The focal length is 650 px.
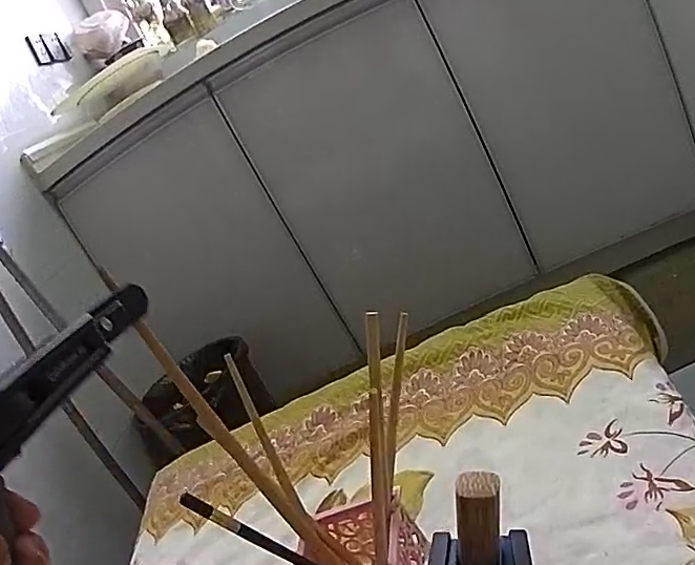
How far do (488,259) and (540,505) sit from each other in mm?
863

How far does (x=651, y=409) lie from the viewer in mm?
476

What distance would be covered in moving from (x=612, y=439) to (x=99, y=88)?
133.0 centimetres

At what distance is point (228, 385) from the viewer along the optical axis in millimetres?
1088

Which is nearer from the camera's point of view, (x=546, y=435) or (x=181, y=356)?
(x=546, y=435)

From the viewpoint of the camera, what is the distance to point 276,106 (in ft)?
3.85

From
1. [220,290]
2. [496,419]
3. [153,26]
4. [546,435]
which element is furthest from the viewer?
[153,26]

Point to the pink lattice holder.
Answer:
[359, 541]

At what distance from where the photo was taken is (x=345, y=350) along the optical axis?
1.36 metres

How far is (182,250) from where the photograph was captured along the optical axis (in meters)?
1.28

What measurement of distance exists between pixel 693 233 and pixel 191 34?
1.37 meters

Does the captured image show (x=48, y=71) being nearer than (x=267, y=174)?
No

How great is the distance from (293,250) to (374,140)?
0.871 ft

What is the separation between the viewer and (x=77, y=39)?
5.232 feet

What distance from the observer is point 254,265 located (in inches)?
50.84

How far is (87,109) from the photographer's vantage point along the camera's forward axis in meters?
1.39

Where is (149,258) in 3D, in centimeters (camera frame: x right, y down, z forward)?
(-40.8, -5.8, 129.4)

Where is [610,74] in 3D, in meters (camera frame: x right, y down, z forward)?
(0.475, -0.414, 1.118)
